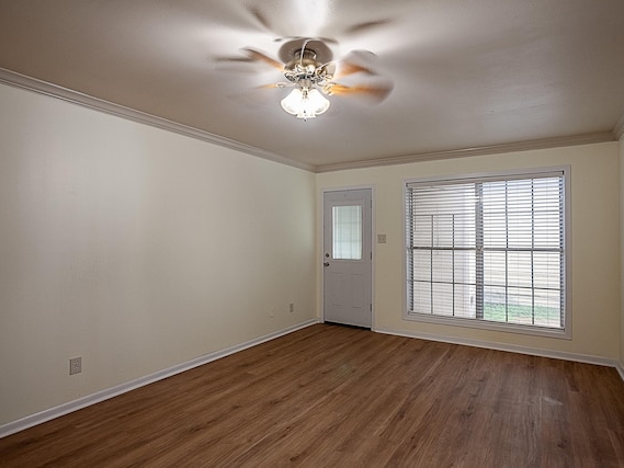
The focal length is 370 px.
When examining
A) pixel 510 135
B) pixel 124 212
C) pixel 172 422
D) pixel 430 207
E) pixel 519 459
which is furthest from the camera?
pixel 430 207

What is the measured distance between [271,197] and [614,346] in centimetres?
420

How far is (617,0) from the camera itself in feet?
5.37

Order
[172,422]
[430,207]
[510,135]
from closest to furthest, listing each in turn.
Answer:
[172,422] → [510,135] → [430,207]

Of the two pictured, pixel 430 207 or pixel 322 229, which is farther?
pixel 322 229

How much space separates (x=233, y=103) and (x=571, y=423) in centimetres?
355

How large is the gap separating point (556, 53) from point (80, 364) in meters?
3.92

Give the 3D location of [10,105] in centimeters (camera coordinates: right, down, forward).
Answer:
(-205, -87, 263)

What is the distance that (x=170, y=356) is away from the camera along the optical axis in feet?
12.1

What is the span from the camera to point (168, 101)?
3.06 meters

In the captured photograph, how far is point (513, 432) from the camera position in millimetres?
2566

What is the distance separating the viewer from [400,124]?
357 cm

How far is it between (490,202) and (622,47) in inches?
99.9

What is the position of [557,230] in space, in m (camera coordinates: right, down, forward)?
(2.74, -0.04, 4.07)

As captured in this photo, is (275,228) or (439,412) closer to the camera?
(439,412)

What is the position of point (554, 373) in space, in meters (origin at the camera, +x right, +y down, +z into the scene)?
(2.41, 1.38, 3.62)

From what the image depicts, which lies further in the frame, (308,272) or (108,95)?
(308,272)

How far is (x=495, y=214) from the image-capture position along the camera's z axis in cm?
444

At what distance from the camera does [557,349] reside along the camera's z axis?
4.06m

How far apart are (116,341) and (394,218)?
3.57m

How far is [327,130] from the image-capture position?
383 centimetres

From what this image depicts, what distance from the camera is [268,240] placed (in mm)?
4894

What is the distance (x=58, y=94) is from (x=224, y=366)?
2.79 metres
